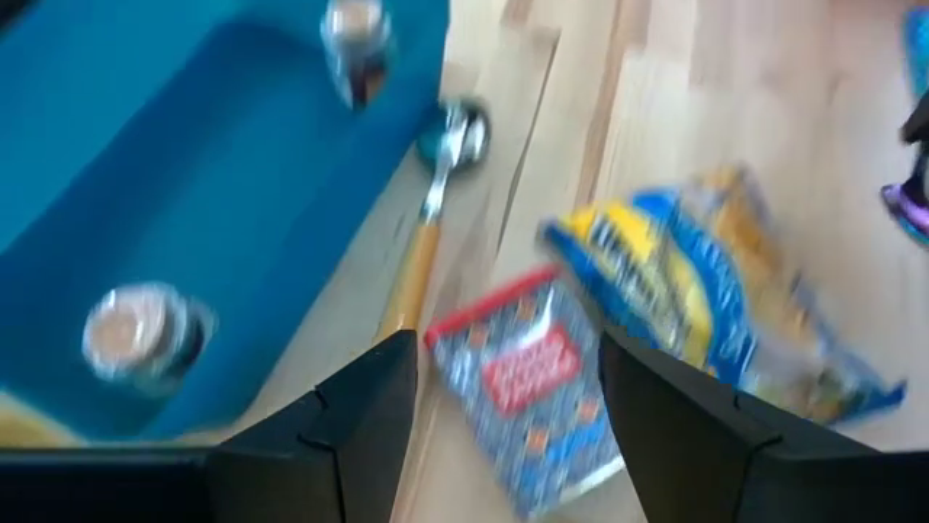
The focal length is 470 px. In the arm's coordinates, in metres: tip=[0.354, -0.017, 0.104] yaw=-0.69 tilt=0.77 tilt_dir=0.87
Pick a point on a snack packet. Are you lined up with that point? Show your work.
Snack packet: at (514, 347)
Spot straight below the gripper: (494, 399)
Gap right in the image ≈ 0.008 m
Gap up in the image ≈ 0.020 m
Image right, in the arm's axes = (cos(yaw), sin(yaw)) = (cos(-0.69), sin(-0.69)) = (0.771, -0.637)
Image up, in the arm's axes = (-sin(yaw), cos(yaw)) = (0.637, 0.771)
Move = gap right × image right + gap up × image up = 0.008 × (0.771, -0.637) + 0.020 × (0.637, 0.771) = (0.019, 0.010) m
Target = tip + move = (0.354, -0.017) + (0.019, 0.010) = (0.373, -0.007) m
Distance to move = √(0.019² + 0.010²) = 0.021 m
Lined up (within 0.02 m)? 0.021 ≥ 0.02, so no
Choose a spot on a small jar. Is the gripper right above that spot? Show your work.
Small jar: at (150, 326)
Spot straight below the gripper: (494, 399)
Gap right in the image ≈ -0.129 m
Gap up in the image ≈ 0.024 m
Image right, in the arm's axes = (cos(yaw), sin(yaw)) = (cos(-0.69), sin(-0.69)) = (0.771, -0.637)
Image up, in the arm's axes = (-sin(yaw), cos(yaw)) = (0.637, 0.771)
Move = gap right × image right + gap up × image up = -0.129 × (0.771, -0.637) + 0.024 × (0.637, 0.771) = (-0.084, 0.101) m
Target = tip + move = (0.354, -0.017) + (-0.084, 0.101) = (0.270, 0.084) m
Distance to move = √((-0.084)² + 0.101²) = 0.131 m
Lined up (within 0.02 m)? 0.131 ≥ 0.02, so no
